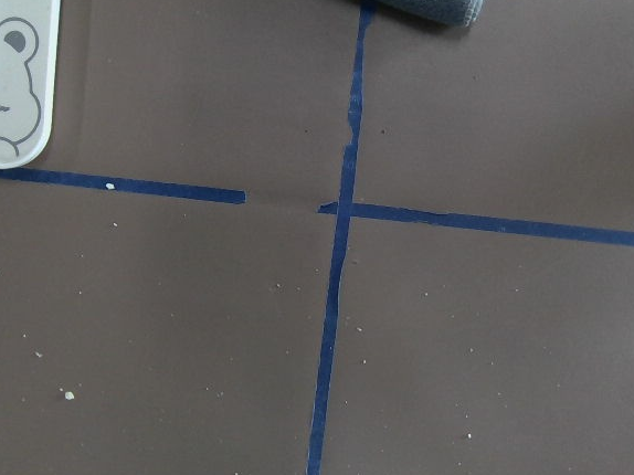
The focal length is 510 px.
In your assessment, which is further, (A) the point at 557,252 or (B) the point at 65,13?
(B) the point at 65,13

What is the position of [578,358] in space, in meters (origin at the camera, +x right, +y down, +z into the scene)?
(0.182, 0.084, 0.352)

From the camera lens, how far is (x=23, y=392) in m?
0.386

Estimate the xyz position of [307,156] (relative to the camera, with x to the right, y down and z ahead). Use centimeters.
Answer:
(-0.7, -5.8, 36.3)

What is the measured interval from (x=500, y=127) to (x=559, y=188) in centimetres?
5.8

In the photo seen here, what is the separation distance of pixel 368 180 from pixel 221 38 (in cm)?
14.6

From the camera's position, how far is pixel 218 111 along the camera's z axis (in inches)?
14.45

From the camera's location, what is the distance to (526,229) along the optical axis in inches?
13.87

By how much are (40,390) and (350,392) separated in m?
0.229

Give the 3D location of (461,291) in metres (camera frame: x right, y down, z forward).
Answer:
(0.101, 0.038, 0.357)

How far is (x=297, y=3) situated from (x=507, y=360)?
0.292 meters

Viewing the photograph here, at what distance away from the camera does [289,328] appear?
1.207ft

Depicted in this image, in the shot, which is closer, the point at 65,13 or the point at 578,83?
the point at 578,83

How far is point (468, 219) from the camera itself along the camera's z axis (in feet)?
1.165

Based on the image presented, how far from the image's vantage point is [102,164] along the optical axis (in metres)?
0.375

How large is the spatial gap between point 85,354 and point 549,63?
0.391m

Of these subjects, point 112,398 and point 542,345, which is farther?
point 112,398

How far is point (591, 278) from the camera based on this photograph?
35.0 cm

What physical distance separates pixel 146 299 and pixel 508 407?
0.885 ft

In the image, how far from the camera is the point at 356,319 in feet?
1.194

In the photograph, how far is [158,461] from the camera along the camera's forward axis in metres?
0.379
